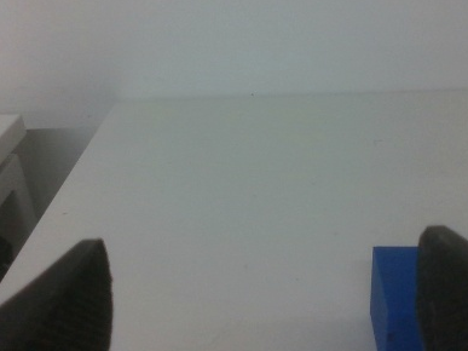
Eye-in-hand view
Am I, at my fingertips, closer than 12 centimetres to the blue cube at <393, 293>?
no

